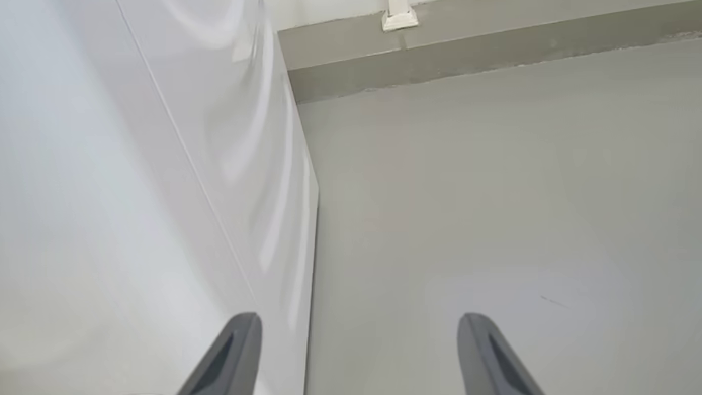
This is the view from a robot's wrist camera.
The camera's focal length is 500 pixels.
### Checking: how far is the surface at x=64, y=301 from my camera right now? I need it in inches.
The camera is 11.7 inches from the surface at x=64, y=301.

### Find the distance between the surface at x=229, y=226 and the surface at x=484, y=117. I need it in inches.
Around 23.1 inches, point to point.

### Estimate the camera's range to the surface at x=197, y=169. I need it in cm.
30.0 centimeters.

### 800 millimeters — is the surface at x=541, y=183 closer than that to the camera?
Yes

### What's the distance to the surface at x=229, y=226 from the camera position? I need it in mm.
I'd estimate 338 millimeters.

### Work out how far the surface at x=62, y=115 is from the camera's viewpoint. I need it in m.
I'd say 0.223 meters.

